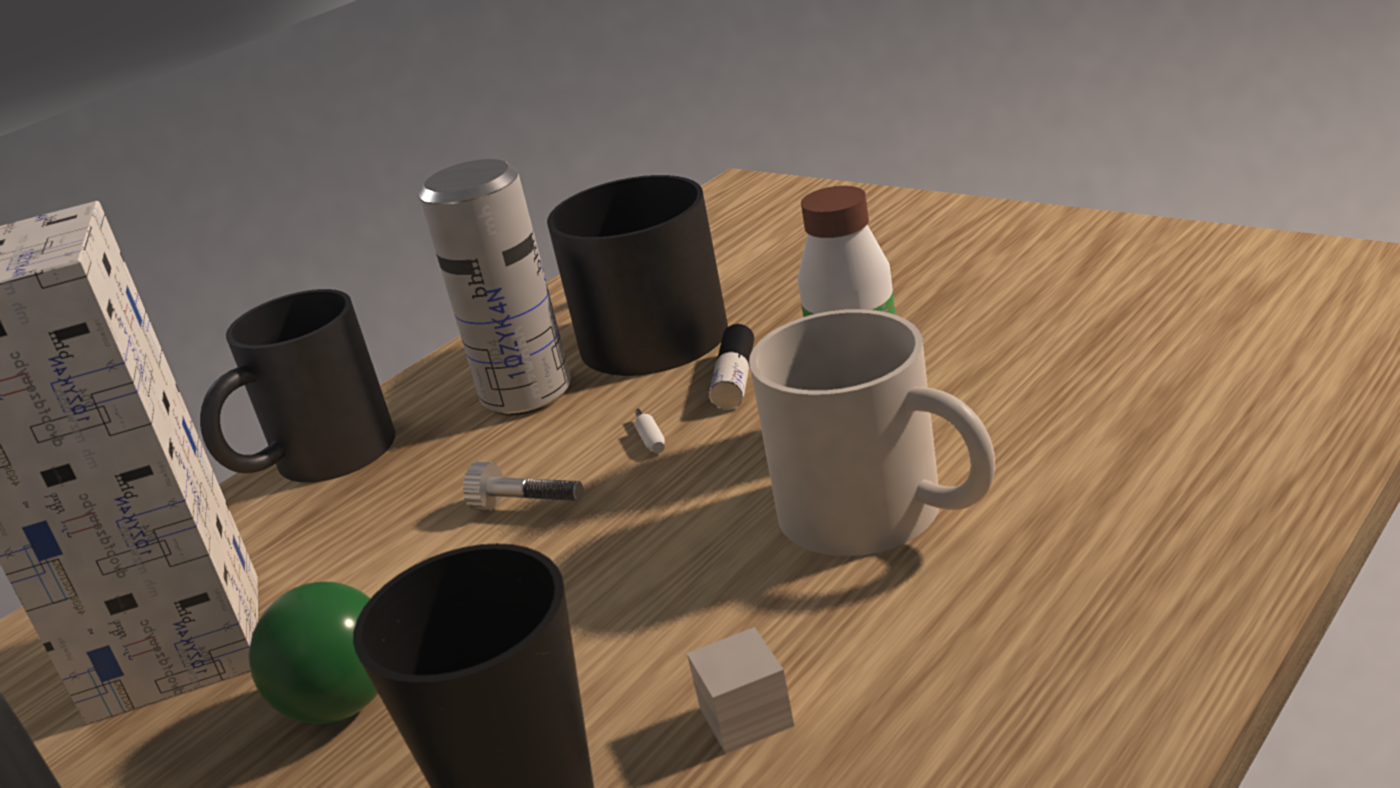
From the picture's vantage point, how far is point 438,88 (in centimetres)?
425.7

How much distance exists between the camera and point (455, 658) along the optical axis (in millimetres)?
477

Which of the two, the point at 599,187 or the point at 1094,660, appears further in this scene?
the point at 599,187

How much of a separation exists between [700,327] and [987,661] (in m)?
0.307

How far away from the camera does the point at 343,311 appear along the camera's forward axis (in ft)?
2.331

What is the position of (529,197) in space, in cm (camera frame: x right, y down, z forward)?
(-40.8, -47.0, 323.4)

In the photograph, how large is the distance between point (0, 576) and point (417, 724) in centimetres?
200.9

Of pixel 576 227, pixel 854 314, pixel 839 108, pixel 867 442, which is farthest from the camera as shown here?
pixel 839 108

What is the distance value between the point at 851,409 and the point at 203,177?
368.4 centimetres

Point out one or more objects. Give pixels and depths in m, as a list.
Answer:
- battery [732, 367]: 0.719 m
- plug [649, 432]: 0.691 m

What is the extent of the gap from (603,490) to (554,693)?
24.1cm

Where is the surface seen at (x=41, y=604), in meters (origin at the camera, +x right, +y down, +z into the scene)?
(-0.268, 0.086, 0.551)

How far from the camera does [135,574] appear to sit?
0.557 meters

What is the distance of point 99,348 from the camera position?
20.22 inches

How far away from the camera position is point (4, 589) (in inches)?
82.96

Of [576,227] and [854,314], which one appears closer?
[854,314]

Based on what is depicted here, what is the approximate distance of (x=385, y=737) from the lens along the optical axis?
0.540 m

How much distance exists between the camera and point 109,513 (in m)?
0.543
